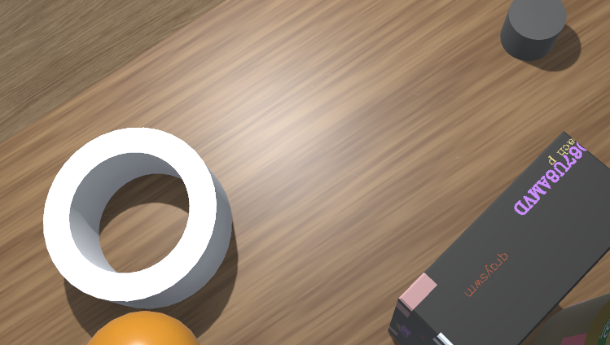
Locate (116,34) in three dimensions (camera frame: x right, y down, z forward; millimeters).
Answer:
(-332, -243, 1200)

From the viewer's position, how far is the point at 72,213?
1.404 ft

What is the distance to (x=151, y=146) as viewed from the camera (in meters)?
0.431

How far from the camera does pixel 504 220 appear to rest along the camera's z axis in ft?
0.817

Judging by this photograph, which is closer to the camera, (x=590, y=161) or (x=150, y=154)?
(x=590, y=161)

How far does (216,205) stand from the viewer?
416 mm

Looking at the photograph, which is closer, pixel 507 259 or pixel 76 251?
pixel 507 259

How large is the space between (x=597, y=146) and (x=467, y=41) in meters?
0.112

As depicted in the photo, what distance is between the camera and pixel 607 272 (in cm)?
42.9

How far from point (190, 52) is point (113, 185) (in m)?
0.112

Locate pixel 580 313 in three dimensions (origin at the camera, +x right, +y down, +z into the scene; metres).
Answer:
(0.138, 0.071, 0.346)

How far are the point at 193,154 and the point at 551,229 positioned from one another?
241 mm

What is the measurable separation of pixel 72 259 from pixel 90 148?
0.071 metres

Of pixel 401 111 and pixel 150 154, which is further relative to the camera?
pixel 401 111

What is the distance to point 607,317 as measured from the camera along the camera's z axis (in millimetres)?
307

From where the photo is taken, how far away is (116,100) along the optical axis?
49.5cm

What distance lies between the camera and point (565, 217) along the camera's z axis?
0.811 ft
